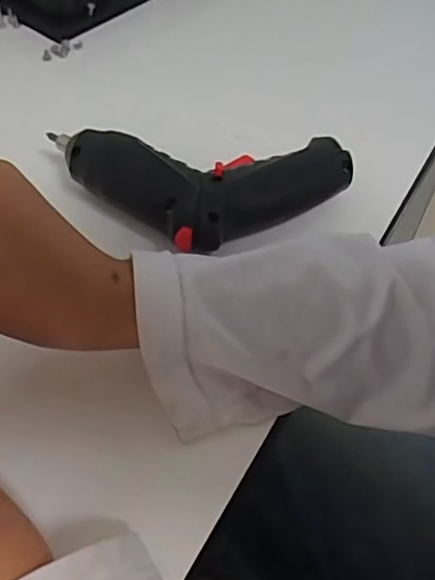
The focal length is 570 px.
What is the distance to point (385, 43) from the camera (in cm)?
72.5

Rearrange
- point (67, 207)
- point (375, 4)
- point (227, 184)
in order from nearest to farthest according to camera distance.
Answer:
point (227, 184) → point (67, 207) → point (375, 4)

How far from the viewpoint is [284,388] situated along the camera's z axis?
266 millimetres

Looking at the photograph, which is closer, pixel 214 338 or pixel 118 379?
pixel 214 338

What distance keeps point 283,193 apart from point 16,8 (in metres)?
0.329

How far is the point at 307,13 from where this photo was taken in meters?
0.664

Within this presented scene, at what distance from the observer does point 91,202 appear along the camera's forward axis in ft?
1.180

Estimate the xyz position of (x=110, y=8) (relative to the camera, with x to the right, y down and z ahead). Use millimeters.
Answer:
(-96, -247, 502)

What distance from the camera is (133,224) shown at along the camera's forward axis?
1.148ft

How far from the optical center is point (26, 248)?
8.45 inches

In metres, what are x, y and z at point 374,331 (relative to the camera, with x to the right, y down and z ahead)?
(0.070, 0.019, 0.264)

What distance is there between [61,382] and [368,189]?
0.739 m

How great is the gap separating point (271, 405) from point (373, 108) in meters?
0.650

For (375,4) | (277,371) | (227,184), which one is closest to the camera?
(277,371)

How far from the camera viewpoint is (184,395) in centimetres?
25.9

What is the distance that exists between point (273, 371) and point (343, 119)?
25.28 inches

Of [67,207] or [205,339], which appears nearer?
[205,339]

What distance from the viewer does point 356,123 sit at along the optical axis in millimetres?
831

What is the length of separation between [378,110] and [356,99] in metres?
0.040

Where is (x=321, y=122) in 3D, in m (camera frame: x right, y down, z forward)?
(0.142, -0.233, 0.818)

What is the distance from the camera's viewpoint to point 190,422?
0.856ft

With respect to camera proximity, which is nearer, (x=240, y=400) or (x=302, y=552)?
(x=240, y=400)

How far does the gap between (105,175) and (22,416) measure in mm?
149
